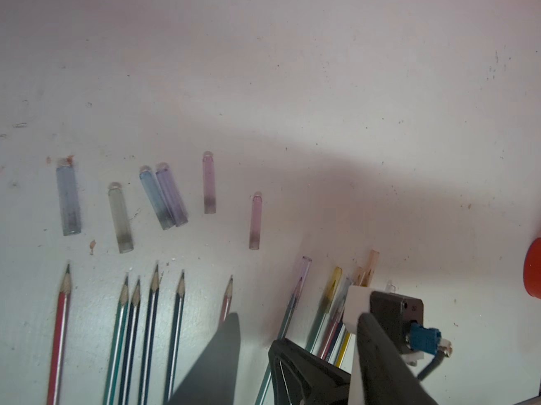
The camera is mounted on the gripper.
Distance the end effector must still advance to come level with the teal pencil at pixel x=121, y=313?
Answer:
roughly 8.8 cm
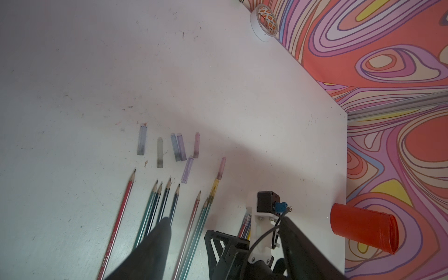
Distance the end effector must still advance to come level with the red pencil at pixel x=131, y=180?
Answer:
roughly 13.4 cm
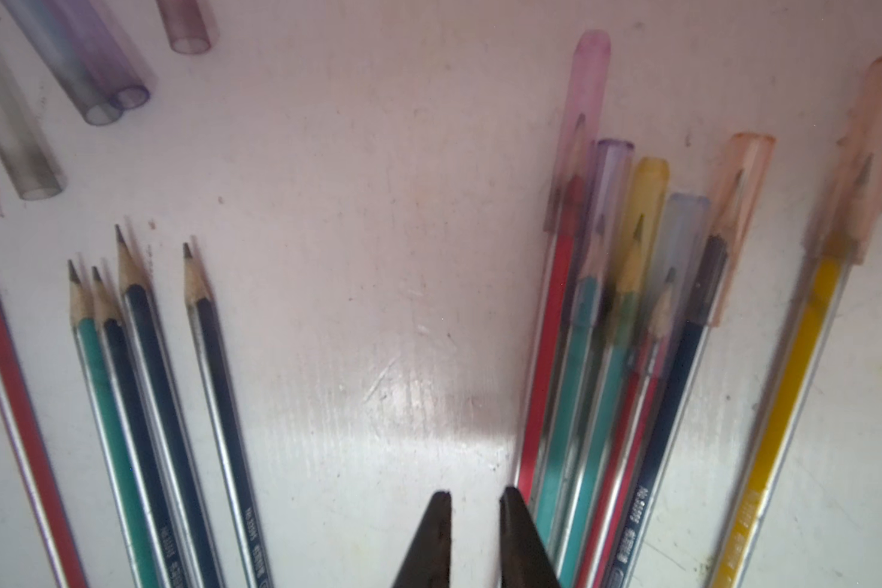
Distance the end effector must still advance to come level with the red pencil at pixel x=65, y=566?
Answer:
roughly 3.1 cm
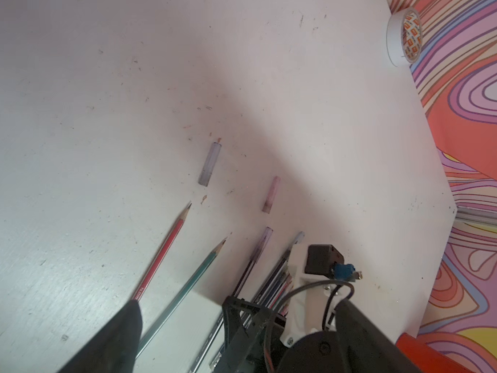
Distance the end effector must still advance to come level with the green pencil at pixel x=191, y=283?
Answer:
roughly 12.7 cm
